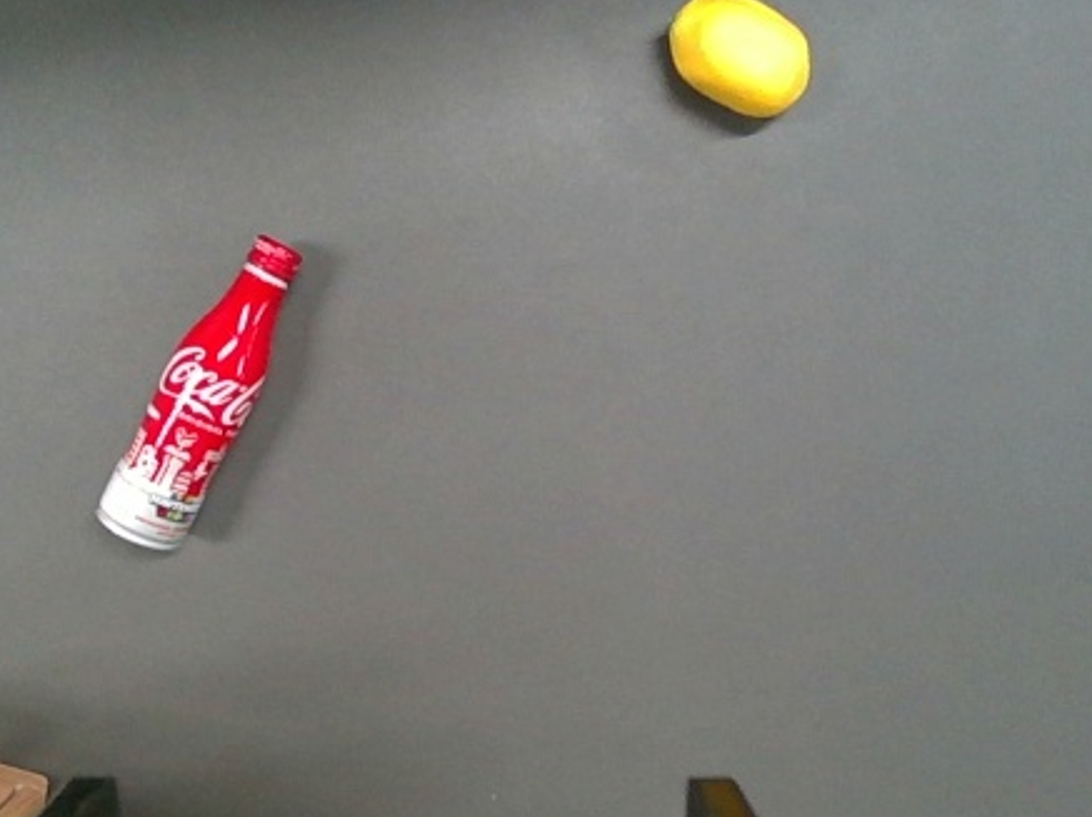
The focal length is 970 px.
Measure longest side of the bottle. Tell me briefly.
Maybe 0.194 m.

How wide is the bottle, for grasping purposes? Answer in a sentence.
That'd be about 0.054 m.

